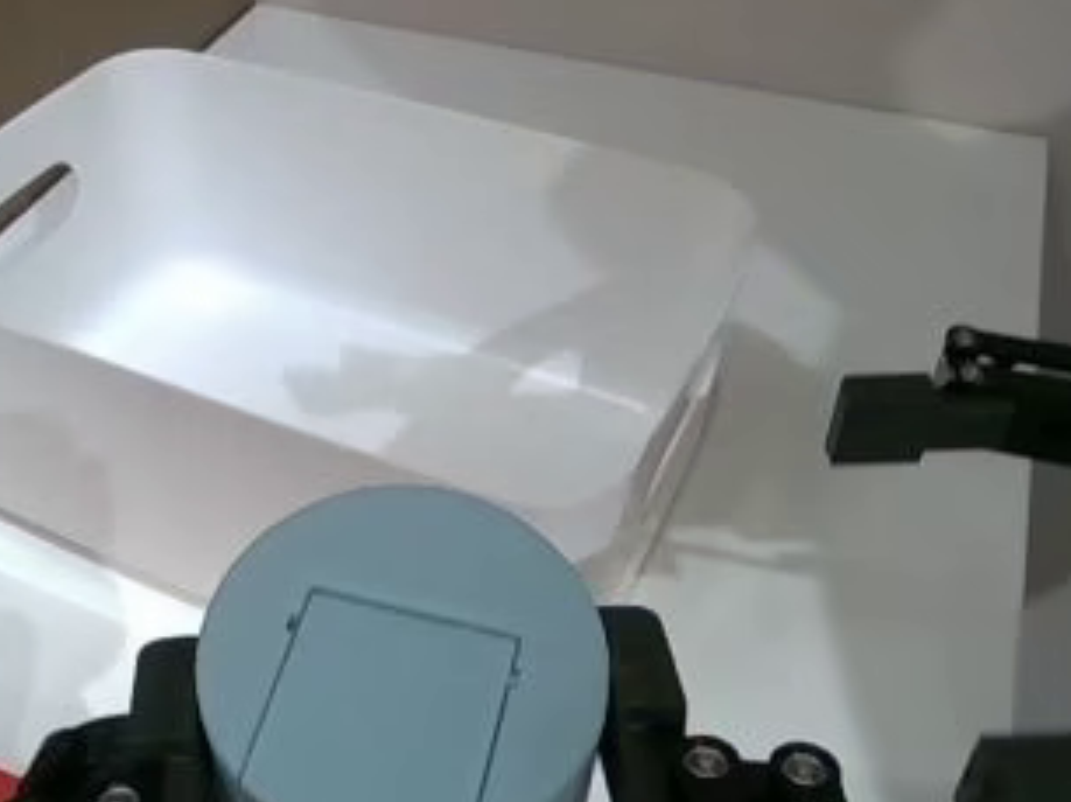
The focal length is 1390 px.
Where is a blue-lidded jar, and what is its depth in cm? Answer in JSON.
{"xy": [404, 663], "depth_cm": 16.9}
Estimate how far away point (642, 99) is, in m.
0.815
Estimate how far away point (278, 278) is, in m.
0.658
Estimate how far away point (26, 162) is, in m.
0.585
